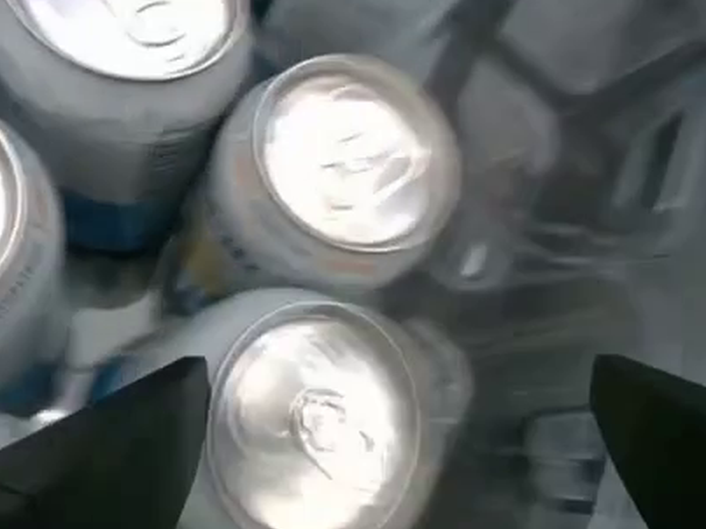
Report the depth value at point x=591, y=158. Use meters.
0.356 m
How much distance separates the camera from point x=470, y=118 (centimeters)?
32.6 cm
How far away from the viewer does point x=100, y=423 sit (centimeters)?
7.4 cm
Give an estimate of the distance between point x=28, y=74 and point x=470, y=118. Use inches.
9.8 in
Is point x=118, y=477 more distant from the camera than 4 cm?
yes
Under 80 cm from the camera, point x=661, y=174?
yes
